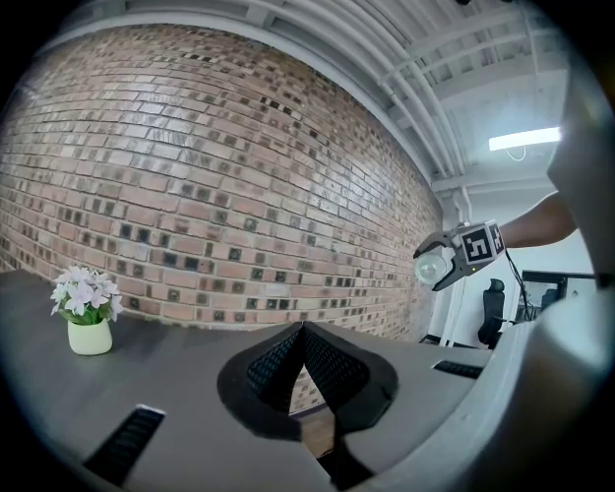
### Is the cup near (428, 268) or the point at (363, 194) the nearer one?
The cup near (428, 268)

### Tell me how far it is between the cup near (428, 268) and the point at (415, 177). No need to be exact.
1.66 metres

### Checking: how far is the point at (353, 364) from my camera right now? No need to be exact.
0.06 metres

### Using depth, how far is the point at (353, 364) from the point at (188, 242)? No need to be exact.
0.55 metres

